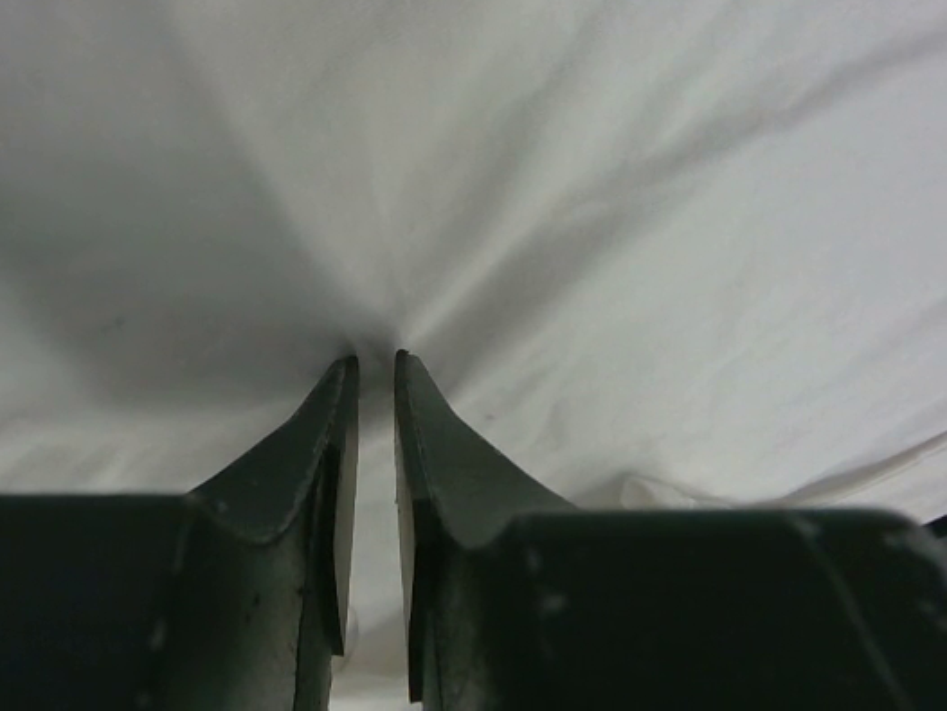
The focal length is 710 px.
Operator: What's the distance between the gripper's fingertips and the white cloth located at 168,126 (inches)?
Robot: 2.6in.
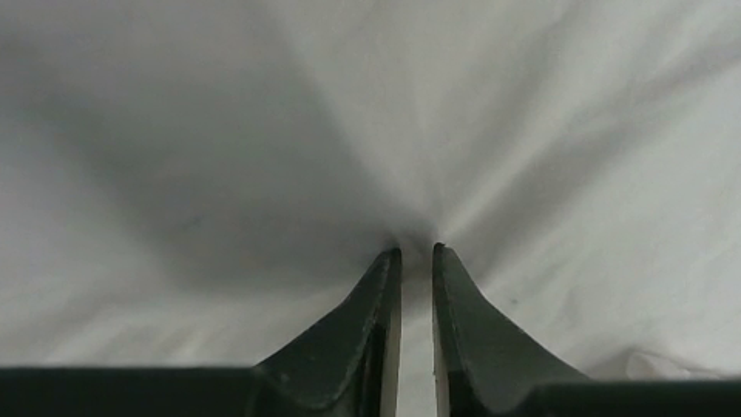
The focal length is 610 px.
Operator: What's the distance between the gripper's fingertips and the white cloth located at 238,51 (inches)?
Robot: 2.6in.
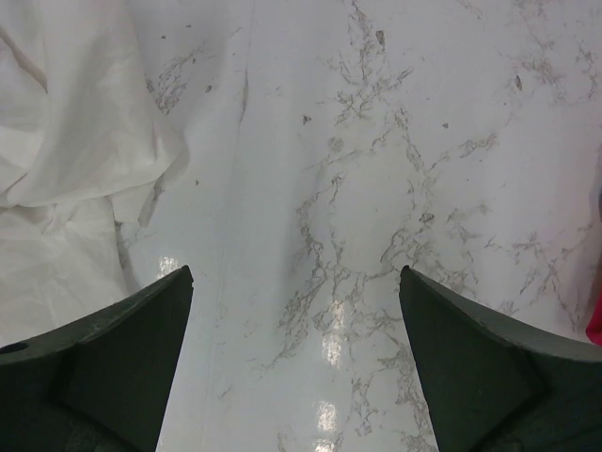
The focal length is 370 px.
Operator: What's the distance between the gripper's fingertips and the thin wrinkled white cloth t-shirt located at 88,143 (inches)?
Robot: 7.1in.
